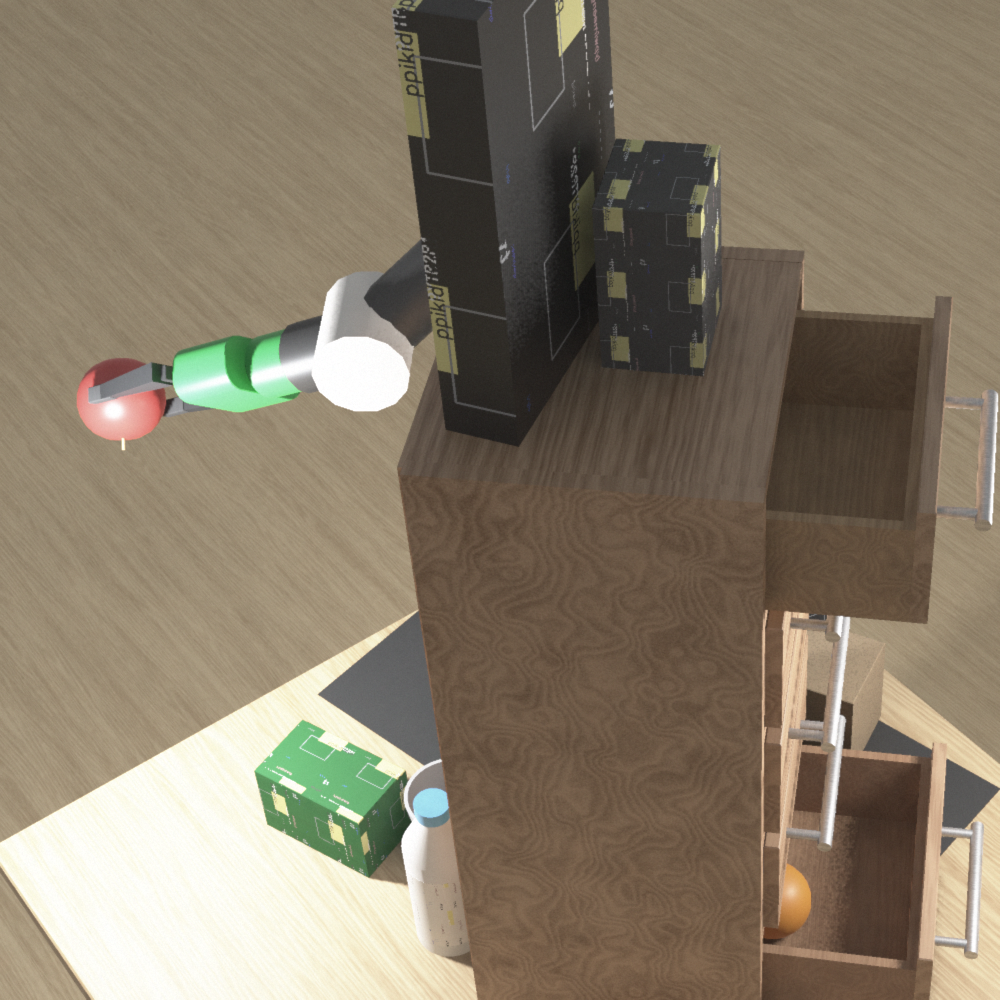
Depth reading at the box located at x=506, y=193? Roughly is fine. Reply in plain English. Its depth is about 1.2 m.
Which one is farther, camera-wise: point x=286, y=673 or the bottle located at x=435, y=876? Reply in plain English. Point x=286, y=673 is the more distant one.
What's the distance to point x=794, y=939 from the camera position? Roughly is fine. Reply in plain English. Looks like 1.8 m.
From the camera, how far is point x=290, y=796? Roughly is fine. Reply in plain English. I'd say 1.9 m.
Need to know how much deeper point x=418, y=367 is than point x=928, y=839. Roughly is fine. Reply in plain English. 1.9 m.
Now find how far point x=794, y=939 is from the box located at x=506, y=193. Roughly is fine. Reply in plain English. I get 0.8 m.
